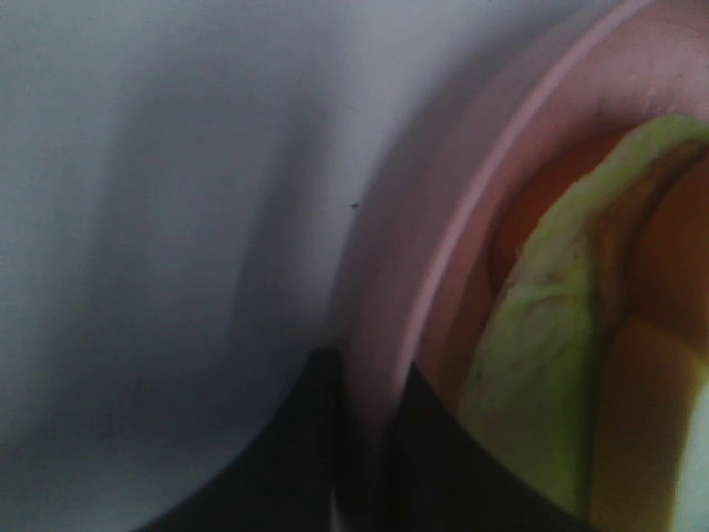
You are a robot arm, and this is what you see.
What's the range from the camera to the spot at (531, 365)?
roughly 0.121 meters

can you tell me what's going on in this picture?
it's a dim close-up of a pink dish holding green and orange items on a plain pale surface, with dark gripper tips at the bottom.

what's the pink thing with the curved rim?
it looks like a pink dish, maybe a bowl or plate.

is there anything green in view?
yes, there's a light green item in view.

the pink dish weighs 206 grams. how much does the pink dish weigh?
the pink dish weighs 206 grams.

